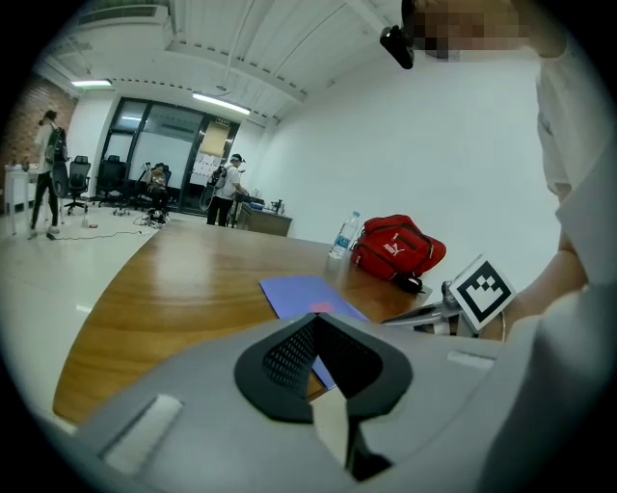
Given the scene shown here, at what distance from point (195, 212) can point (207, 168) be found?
1084 mm

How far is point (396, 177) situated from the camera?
0.77m

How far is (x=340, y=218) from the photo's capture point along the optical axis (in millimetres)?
1099

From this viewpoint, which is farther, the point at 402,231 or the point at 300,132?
the point at 300,132

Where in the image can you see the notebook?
[304, 294]

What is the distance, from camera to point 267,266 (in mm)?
336

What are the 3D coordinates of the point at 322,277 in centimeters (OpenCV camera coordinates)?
(2.9, 8.6, 37.4)

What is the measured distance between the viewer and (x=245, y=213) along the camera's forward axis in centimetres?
161.5

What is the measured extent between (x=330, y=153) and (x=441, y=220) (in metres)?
1.12

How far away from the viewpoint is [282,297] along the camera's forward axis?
0.23m

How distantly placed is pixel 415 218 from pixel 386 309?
62.0 cm

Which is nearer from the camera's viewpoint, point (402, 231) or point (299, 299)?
point (299, 299)

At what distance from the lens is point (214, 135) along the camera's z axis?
255.3 cm

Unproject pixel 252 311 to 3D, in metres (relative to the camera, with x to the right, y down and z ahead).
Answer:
(-0.083, 0.093, 0.185)

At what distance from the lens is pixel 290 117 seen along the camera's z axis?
217.0 centimetres

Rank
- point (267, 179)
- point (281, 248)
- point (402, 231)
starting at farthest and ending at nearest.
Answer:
point (267, 179) → point (402, 231) → point (281, 248)

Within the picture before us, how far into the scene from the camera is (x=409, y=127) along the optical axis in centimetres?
68.7

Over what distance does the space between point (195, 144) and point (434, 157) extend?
423.0 cm
